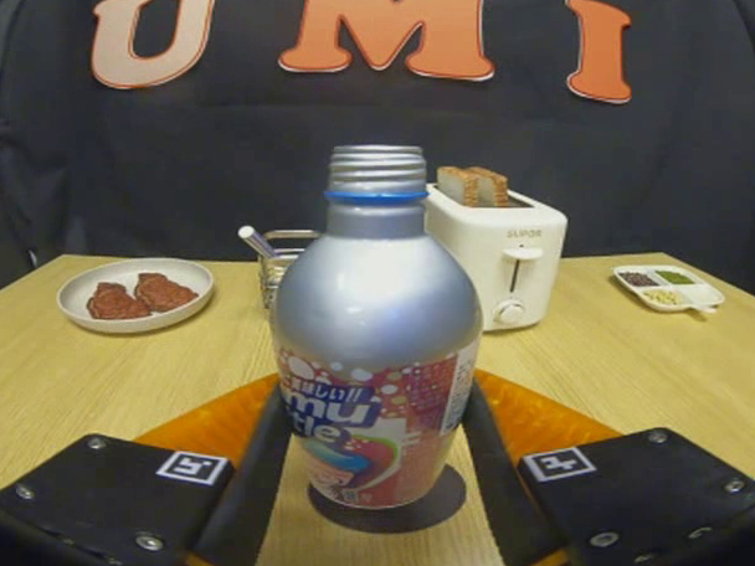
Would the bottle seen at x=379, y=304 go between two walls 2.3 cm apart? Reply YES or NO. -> NO
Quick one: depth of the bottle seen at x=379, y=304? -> It's 9.4 cm away.
